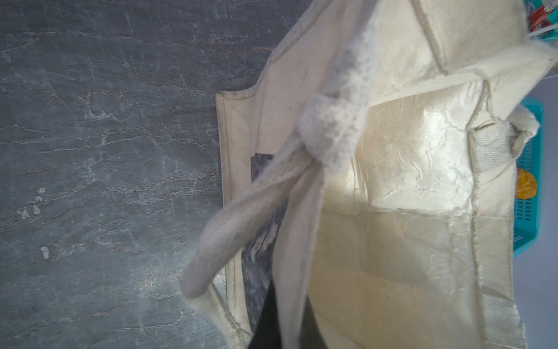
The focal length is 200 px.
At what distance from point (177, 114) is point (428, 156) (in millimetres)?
328

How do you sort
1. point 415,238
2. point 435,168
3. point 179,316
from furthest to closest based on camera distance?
point 179,316
point 415,238
point 435,168

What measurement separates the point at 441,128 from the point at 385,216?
0.439ft

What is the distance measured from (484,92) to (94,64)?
0.415 meters

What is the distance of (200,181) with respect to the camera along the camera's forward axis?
0.291 m

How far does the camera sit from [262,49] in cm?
31.6

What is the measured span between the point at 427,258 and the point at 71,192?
0.451 meters

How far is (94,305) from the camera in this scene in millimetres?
251

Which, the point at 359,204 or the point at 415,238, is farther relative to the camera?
the point at 359,204

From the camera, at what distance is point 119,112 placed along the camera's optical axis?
0.820 feet

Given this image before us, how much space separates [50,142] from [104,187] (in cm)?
7.0

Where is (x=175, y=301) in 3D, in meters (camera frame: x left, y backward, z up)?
(0.157, -0.288, -0.177)

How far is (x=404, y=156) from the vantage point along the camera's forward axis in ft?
0.815

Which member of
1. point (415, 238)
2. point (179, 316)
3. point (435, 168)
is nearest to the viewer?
point (435, 168)

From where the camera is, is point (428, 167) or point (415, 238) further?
point (415, 238)

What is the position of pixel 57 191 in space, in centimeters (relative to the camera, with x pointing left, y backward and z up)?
(26.6, -23.2, -2.2)

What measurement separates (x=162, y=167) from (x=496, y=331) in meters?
0.437

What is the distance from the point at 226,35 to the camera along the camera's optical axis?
0.965ft

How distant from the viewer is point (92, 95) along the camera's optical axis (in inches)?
9.39

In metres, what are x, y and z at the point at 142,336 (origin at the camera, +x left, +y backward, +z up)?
(0.196, -0.274, -0.215)

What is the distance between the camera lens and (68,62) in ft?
0.750

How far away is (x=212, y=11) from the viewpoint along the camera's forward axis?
285 millimetres
